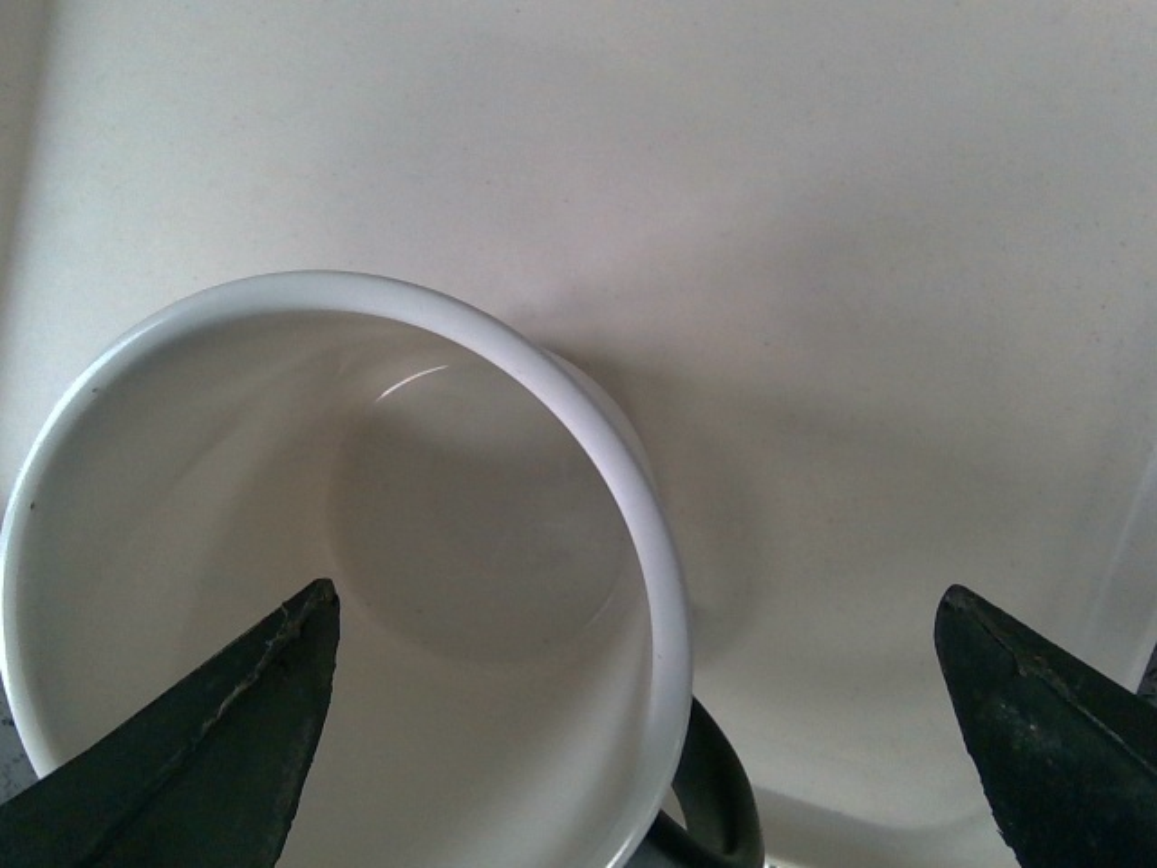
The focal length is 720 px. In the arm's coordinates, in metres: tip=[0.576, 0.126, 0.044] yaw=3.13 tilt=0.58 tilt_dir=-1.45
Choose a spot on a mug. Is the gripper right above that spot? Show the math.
Mug: pixel (463, 691)
Going straight down, the gripper lands at: (635, 604)
Offset right in the picture ≈ -0.040 m
Offset up in the picture ≈ -0.033 m
Picture right, in the arm's axes = (cos(yaw), sin(yaw)) = (cos(3.13), sin(3.13)) = (-1.000, 0.012)
Picture up, in the arm's axes = (-sin(yaw), cos(yaw)) = (-0.012, -1.000)
Move = offset right × picture right + offset up × picture up = -0.040 × (-1.000, 0.012) + (-0.033) × (-0.012, -1.000) = (0.040, 0.033) m
Goal = tip + move = (0.576, 0.126) + (0.040, 0.033) = (0.616, 0.159) m
Distance to move = √(0.040² + 0.033²) = 0.052 m
Lined up (within 0.02 m)? 0.052 ≥ 0.02, so no
